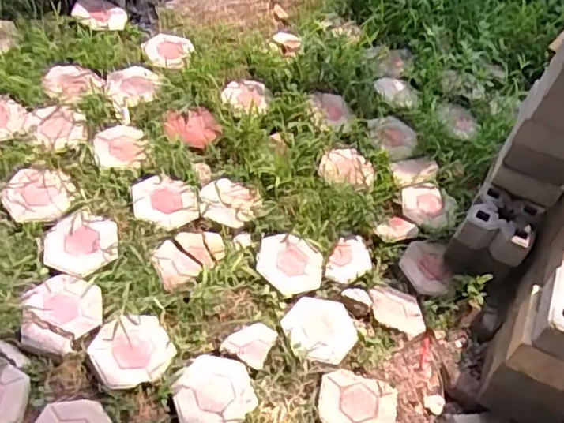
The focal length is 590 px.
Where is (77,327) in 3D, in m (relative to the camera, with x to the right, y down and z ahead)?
(-0.524, 0.297, 1.514)

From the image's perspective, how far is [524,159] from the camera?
1.742 m

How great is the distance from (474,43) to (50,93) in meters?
1.616

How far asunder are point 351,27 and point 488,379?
4.805 ft

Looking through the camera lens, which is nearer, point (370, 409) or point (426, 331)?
point (370, 409)

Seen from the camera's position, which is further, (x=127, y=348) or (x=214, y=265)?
(x=214, y=265)

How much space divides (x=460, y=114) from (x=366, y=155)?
482mm

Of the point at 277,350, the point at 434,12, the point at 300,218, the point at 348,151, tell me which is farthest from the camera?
the point at 434,12

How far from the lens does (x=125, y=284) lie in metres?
1.613

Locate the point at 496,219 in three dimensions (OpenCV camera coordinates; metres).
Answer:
(0.633, 0.024, 1.740)

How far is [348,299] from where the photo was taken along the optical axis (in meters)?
1.740

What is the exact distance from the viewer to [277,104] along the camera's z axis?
2065 millimetres

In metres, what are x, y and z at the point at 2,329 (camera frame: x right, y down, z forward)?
(-0.704, 0.298, 1.487)

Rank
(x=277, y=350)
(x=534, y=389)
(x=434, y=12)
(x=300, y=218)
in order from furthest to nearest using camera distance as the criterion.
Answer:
(x=434, y=12), (x=300, y=218), (x=277, y=350), (x=534, y=389)

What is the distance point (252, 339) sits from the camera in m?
1.603

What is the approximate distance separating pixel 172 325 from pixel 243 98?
0.880 metres

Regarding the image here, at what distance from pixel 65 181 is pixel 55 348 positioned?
52.2 cm

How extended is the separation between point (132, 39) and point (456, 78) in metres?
1.235

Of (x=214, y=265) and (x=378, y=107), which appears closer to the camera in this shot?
(x=214, y=265)

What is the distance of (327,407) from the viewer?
4.936 feet

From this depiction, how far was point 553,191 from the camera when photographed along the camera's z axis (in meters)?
1.755

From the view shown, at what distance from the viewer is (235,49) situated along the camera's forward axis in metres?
2.223

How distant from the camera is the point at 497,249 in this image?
5.647 ft
